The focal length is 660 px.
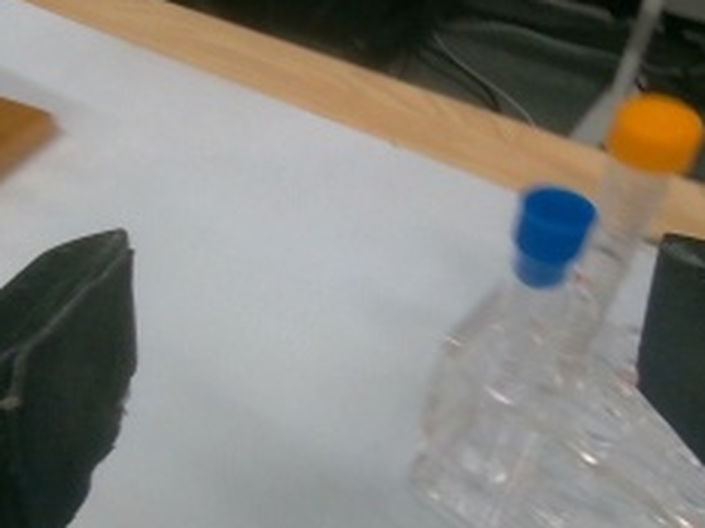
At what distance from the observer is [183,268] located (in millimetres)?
286

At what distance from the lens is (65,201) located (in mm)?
313

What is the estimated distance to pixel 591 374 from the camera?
0.174 metres

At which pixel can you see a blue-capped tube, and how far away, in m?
[551,235], 0.141 m

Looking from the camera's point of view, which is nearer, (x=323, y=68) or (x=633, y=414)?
(x=633, y=414)

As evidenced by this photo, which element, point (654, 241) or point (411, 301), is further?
point (654, 241)

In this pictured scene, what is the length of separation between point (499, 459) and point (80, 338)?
15.0 centimetres

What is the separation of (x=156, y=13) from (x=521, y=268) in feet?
1.495

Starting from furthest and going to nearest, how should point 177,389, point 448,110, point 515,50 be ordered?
point 515,50, point 448,110, point 177,389

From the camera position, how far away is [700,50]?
72.80 inches

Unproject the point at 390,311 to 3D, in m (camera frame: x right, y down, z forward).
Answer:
(0.015, 0.019, 0.276)

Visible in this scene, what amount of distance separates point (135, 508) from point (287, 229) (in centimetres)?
14.2

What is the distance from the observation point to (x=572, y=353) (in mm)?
177

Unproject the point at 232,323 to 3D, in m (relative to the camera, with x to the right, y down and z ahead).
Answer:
(-0.049, 0.024, 0.266)

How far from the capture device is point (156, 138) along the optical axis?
13.97 inches

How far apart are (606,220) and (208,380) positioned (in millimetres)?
148

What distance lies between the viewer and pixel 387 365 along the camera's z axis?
256 millimetres

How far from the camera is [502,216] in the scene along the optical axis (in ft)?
1.063
